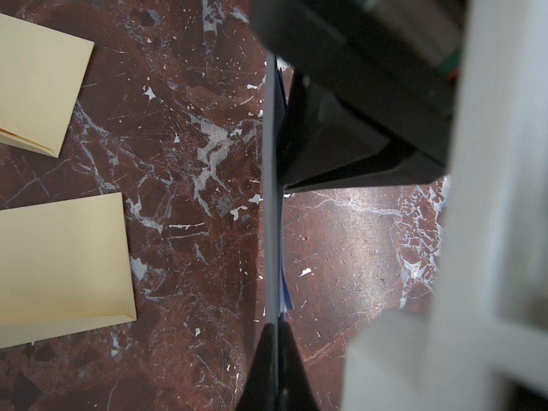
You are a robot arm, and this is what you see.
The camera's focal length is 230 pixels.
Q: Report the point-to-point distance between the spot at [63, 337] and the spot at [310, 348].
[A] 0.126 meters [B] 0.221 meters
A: [B] 0.221 meters
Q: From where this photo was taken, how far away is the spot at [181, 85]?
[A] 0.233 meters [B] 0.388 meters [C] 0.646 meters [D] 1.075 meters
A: [A] 0.233 meters
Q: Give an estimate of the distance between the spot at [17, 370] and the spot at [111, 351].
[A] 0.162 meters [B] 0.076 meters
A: [B] 0.076 meters
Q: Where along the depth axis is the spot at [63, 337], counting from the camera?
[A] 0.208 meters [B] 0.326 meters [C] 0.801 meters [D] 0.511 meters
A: [A] 0.208 meters
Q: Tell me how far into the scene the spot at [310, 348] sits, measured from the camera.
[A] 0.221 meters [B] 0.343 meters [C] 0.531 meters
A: [A] 0.221 meters
